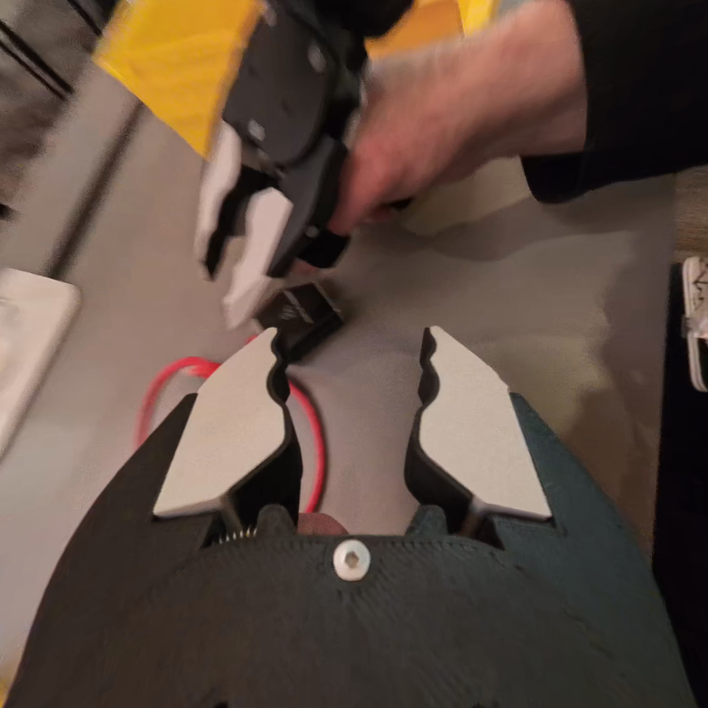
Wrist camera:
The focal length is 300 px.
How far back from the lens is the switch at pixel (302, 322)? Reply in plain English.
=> The depth is 222 millimetres.
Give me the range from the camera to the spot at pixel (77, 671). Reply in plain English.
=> Close to 41 millimetres.
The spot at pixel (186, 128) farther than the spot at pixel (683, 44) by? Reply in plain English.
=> The spot at pixel (186, 128) is 174 millimetres farther back.
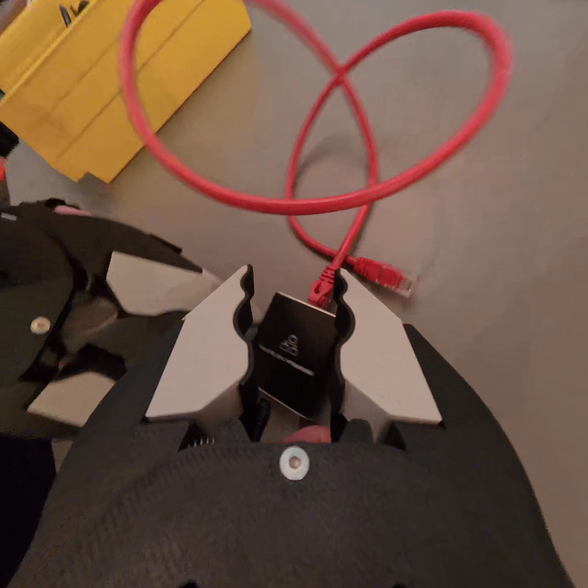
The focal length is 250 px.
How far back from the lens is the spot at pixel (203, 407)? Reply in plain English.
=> The depth is 63 millimetres.
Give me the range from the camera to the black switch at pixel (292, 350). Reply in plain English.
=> Close to 141 millimetres.
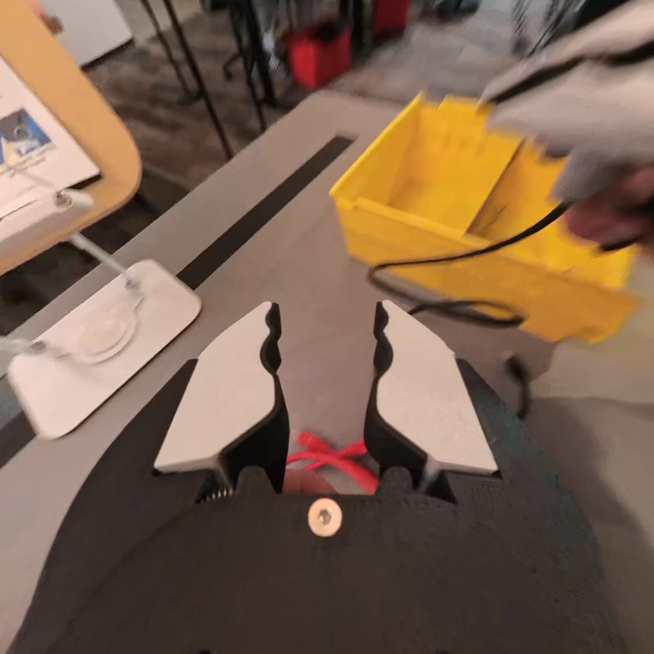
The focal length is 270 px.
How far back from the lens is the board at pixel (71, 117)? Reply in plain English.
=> The depth is 231 millimetres.
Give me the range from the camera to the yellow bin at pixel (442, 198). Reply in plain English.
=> Close to 415 millimetres.
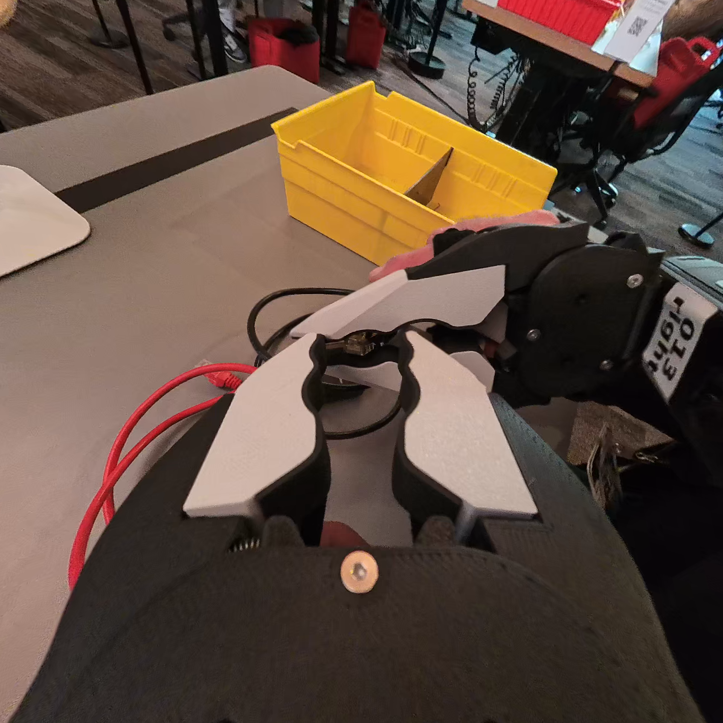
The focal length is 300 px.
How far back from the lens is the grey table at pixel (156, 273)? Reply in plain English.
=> The depth is 316 millimetres.
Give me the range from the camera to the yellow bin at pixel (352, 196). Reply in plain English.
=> Close to 322 millimetres.
